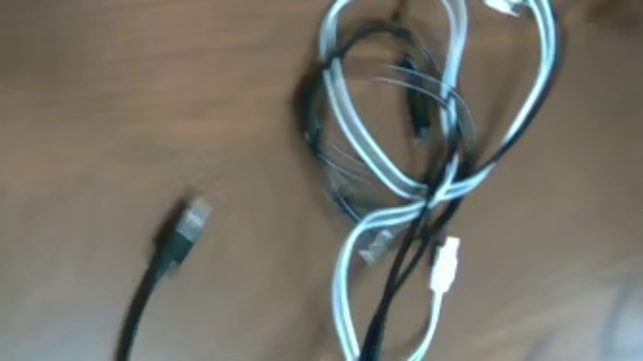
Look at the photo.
From the viewpoint of this shot, is point (164,81) under 70 centimeters away? Yes or no?

yes

How far back from the lens is point (70,179)?

28.7 centimeters

Am I right that point (242,81) is closer to the camera than point (530,148), or not? Yes or no?

yes

How far into the scene is point (79,248), counting from the camera?

28.5 centimeters

What's the depth of point (607,256) in this frame?

46.5 centimeters

At what distance from the camera does point (175,181) appear?

31.4 centimeters

